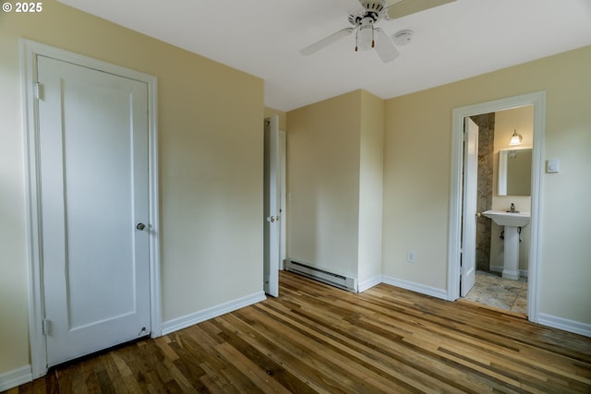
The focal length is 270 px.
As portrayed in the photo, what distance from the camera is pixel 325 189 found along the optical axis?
3.65 m

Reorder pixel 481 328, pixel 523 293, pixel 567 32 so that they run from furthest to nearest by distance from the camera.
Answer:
1. pixel 523 293
2. pixel 481 328
3. pixel 567 32

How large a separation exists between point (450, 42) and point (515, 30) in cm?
43

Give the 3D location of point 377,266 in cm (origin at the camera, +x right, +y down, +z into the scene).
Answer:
(110, 93, 360)

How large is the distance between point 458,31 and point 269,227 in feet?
8.31

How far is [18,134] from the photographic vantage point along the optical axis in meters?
1.67

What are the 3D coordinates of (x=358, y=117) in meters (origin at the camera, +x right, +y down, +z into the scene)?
(0.76, -0.96, 3.23)

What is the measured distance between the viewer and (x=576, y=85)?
91.4 inches

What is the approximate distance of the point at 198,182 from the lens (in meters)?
2.48

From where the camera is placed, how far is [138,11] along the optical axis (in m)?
1.87

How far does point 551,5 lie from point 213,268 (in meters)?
3.26

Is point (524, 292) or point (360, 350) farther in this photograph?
point (524, 292)

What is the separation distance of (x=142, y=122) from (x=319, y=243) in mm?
2544

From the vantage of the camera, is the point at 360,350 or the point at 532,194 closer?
the point at 360,350

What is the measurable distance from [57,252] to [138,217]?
20.7 inches

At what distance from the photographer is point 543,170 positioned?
246 cm

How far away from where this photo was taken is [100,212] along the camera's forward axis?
1.98m

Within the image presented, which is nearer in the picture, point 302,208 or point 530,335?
point 530,335

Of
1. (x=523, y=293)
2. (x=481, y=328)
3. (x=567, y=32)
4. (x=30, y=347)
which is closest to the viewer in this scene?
(x=30, y=347)

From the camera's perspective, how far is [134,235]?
213 cm

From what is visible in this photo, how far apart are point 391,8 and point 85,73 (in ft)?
6.73

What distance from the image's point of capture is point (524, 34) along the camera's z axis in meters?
2.08

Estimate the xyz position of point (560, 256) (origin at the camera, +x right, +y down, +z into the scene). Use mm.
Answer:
(2376, 539, 2412)
